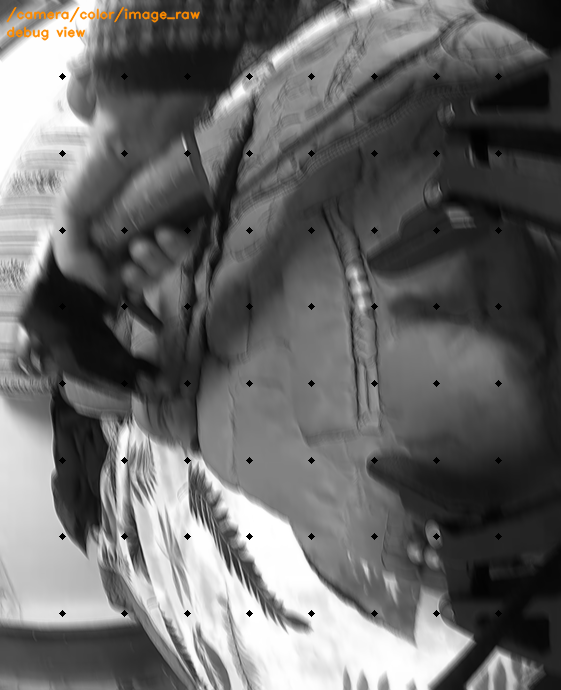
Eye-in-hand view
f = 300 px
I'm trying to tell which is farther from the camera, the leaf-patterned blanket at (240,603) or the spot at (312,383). The leaf-patterned blanket at (240,603) lies farther out.
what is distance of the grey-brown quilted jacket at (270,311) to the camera 20.5cm, roughly.
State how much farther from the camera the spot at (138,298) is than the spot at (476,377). By about 8.9cm.
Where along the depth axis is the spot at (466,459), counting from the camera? Around 9.2cm.
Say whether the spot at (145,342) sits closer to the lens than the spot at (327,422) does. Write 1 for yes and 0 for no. 0
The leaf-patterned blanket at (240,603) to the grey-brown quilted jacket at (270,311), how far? Just about 28.0cm.
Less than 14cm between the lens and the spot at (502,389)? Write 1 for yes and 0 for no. 1
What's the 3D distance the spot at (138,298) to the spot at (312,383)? I'd say 12.8cm.
